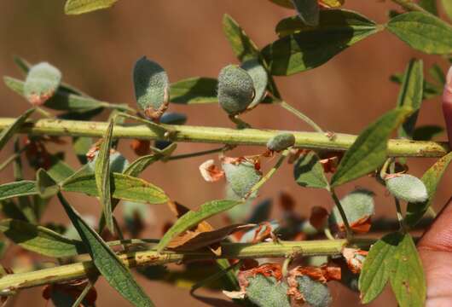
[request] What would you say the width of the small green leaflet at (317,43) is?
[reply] 0.6 centimetres.
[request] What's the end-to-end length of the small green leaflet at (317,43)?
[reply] 1.9 centimetres.
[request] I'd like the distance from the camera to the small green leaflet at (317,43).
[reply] 14.6 centimetres.
